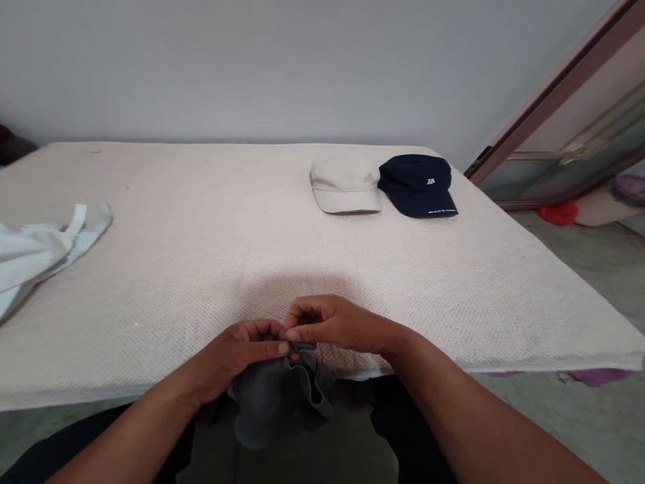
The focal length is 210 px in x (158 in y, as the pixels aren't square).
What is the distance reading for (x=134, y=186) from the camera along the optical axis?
0.489 meters

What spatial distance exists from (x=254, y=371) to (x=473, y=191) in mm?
718

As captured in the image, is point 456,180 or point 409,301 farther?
point 456,180

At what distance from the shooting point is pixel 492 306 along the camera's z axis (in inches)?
14.39

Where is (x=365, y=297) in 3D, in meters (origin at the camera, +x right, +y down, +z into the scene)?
(0.069, 0.121, 0.350)

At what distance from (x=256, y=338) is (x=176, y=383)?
8.4cm

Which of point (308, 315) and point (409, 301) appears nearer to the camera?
point (308, 315)

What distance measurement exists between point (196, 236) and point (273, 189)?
238mm

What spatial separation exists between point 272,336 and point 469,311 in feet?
1.016

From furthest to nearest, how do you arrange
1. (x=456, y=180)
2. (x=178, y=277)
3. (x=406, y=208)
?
(x=456, y=180)
(x=406, y=208)
(x=178, y=277)

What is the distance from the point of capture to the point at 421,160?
1.802 feet

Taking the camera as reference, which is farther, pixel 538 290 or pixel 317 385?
pixel 538 290

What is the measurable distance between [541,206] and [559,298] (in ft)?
4.022

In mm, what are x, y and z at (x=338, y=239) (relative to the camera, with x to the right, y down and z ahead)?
(31, -7, 436)

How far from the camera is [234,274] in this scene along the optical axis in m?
0.357

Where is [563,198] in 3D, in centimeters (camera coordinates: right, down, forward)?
(124.2, -29.8, 120.0)

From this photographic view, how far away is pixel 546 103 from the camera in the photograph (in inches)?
28.01

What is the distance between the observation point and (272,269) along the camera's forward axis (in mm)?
371

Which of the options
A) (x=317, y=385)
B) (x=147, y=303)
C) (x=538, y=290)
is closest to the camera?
(x=317, y=385)

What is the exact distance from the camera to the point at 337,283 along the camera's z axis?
362 mm

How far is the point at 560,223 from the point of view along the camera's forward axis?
1239mm

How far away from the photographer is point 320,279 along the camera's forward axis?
36.6 cm

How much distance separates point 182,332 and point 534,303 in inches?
21.81
